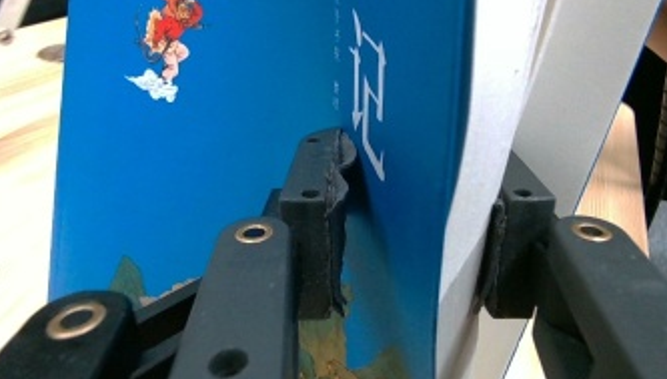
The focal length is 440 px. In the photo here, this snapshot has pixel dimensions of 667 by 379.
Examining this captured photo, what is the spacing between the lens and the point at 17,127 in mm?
325

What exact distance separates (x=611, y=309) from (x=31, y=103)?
0.41 metres

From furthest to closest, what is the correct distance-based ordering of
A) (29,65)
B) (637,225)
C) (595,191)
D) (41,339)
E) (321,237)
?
1. (29,65)
2. (595,191)
3. (637,225)
4. (321,237)
5. (41,339)

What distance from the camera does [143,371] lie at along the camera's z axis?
0.217 feet

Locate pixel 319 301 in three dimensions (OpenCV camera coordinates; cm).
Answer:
(-0.2, 2.2, 8.6)

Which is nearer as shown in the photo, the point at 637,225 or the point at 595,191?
the point at 637,225

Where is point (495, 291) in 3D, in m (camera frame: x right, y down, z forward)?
(0.032, 0.020, 0.083)

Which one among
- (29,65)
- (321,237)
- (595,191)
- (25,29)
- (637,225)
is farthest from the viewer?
(25,29)

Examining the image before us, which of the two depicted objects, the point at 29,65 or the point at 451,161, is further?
the point at 29,65

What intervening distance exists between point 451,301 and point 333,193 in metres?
0.03

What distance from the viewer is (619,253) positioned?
2.64 inches

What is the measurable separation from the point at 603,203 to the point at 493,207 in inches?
10.82

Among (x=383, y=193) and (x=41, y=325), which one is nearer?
(x=41, y=325)

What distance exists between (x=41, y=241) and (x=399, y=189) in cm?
23.1

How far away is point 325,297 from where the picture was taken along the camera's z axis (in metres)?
0.09

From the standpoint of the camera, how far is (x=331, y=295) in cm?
8.7

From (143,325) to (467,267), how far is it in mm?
57

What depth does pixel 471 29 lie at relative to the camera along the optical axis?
62 mm

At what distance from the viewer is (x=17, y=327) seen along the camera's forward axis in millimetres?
204

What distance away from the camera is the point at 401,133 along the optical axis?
0.274ft

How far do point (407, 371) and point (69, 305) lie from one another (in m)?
0.07

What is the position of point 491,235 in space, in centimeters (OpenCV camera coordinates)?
(3.0, 0.9, 8.1)

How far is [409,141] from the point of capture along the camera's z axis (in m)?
0.08
